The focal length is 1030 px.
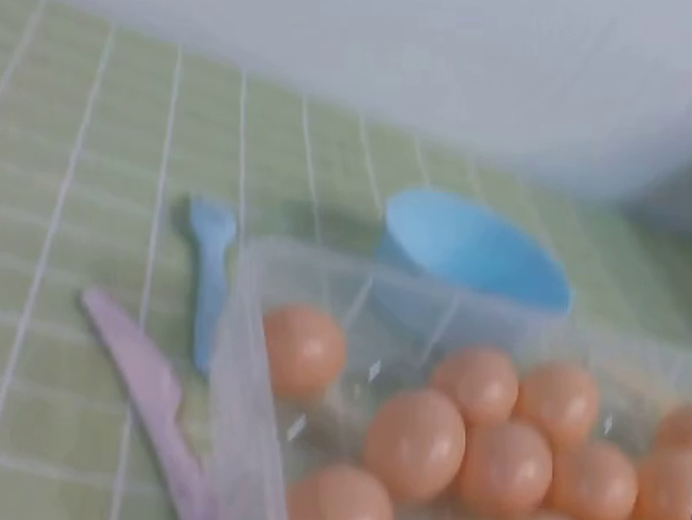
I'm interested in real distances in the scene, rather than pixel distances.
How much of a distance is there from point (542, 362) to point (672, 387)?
93 mm

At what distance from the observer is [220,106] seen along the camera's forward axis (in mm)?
702

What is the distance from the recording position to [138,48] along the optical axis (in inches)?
28.54

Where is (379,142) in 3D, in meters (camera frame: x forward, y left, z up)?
(0.767, -0.025, 0.088)

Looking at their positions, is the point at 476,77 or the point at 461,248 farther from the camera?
the point at 476,77

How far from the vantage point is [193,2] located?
743 mm

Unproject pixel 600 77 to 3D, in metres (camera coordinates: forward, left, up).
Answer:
(0.798, -0.198, 0.142)

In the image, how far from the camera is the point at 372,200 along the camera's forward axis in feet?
2.228

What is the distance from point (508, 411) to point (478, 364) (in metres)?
0.026

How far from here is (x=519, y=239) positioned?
0.630 metres

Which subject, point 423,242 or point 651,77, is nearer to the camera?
point 423,242

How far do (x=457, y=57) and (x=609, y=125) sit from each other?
143 millimetres

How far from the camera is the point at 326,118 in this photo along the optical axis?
2.499 ft

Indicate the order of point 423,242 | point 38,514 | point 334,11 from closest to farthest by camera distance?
point 38,514 → point 423,242 → point 334,11

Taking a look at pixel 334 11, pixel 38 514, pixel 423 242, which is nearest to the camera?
pixel 38 514

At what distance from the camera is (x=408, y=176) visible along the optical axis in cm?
73.6

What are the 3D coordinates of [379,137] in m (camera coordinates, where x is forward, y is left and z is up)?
(0.774, -0.025, 0.092)

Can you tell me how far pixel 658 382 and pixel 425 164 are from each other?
27.0cm

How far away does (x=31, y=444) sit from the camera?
1.277 feet

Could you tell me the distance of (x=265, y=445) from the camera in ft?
1.110

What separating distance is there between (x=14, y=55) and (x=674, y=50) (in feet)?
1.567

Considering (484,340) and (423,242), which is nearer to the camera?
(484,340)

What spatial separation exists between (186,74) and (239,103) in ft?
0.137
